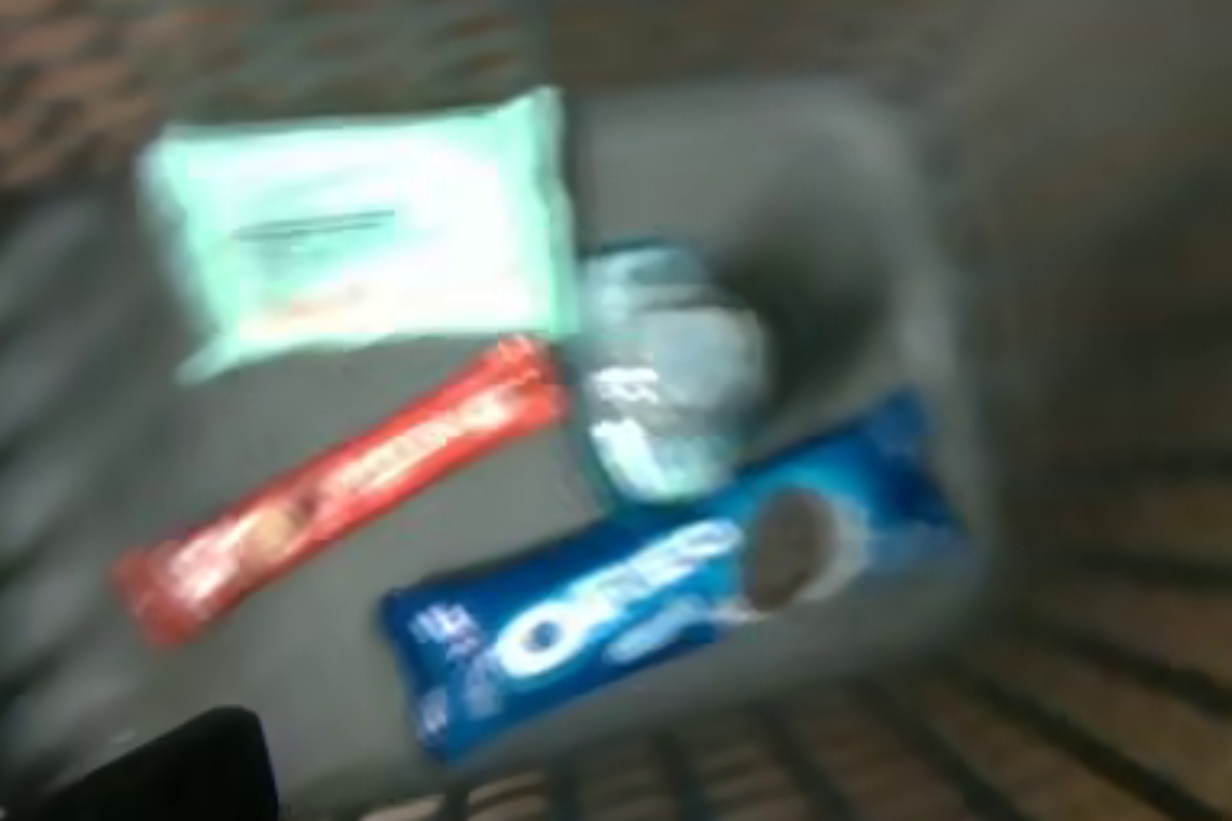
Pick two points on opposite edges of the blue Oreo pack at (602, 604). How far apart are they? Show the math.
Real size ≈ 20.0 cm
Edges: (407, 683), (933, 473)
Size in pixels = √((933 - 407)² + (683 - 473)²) = 566 px
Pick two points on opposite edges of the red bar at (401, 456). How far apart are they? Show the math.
Real size ≈ 16.4 cm
Edges: (130, 612), (554, 370)
Size in pixels = √((554 - 130)² + (612 - 370)²) = 488 px
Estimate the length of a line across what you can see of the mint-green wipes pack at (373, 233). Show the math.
Real size ≈ 13.3 cm
Edges: (164, 255), (569, 213)
Size in pixels = √((569 - 164)² + (255 - 213)²) = 407 px
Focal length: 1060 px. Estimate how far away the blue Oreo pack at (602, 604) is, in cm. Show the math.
Depth = focal length × real size / size in pixels = 1060 × 20.0 / 566 = 37.5 cm
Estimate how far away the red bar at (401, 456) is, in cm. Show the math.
Depth = focal length × real size / size in pixels = 1060 × 16.4 / 488 = 35.6 cm
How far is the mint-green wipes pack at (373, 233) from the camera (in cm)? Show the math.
Depth = focal length × real size / size in pixels = 1060 × 13.3 / 407 = 34.6 cm
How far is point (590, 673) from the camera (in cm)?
35.5
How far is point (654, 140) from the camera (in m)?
0.395
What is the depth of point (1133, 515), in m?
0.318
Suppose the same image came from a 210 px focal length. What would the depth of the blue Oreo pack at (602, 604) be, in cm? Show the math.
Depth = focal length × real size / size in pixels = 210 × 20.0 / 566 = 7.4 cm
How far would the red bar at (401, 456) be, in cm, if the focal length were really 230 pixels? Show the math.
Depth = focal length × real size / size in pixels = 230 × 16.4 / 488 = 7.7 cm
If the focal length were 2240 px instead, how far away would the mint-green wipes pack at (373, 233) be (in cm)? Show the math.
Depth = focal length × real size / size in pixels = 2240 × 13.3 / 407 = 73.2 cm
